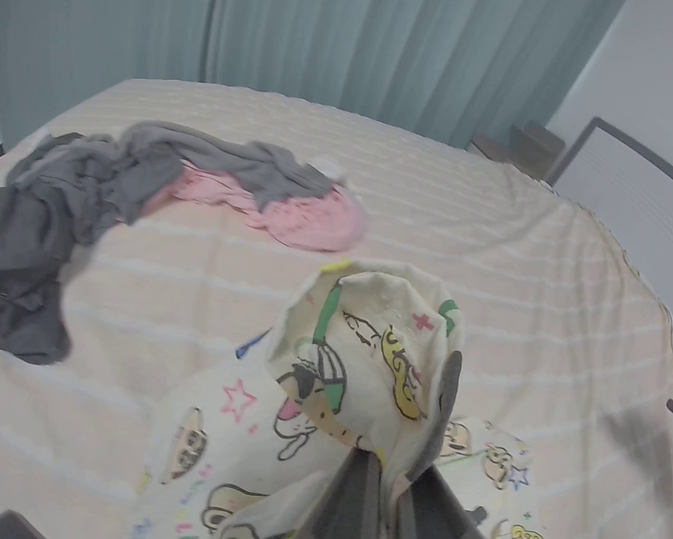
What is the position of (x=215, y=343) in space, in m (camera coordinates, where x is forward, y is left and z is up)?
(0.266, 0.125, -0.072)

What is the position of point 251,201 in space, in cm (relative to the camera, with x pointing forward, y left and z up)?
(40.7, 12.8, 10.1)

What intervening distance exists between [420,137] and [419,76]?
38.5cm

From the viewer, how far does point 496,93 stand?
115.2 centimetres

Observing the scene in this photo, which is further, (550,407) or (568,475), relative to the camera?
(550,407)

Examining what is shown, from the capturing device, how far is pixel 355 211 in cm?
39.8

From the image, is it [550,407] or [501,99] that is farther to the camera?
[501,99]

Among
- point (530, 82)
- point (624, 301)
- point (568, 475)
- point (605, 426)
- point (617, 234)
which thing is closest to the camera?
point (568, 475)

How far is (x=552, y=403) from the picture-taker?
10.97 inches

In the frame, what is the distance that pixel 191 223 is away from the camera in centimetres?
37.9

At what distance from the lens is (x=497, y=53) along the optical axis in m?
0.976

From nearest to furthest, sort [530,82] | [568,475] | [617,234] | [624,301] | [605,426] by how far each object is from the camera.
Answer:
[568,475]
[605,426]
[624,301]
[617,234]
[530,82]

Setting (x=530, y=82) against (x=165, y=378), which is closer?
(x=165, y=378)

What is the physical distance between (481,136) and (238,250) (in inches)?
60.94

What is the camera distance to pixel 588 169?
878 millimetres

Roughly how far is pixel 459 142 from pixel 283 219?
142.0 centimetres

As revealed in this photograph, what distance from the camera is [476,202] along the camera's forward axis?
2.225 ft

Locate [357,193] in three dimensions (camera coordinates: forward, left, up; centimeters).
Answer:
(51.1, -3.7, 14.3)

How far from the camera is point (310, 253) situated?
386mm

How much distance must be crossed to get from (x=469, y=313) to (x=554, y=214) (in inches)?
22.38

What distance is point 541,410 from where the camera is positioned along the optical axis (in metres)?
0.269

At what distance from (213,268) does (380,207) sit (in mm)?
324

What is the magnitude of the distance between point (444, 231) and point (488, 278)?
0.133 meters
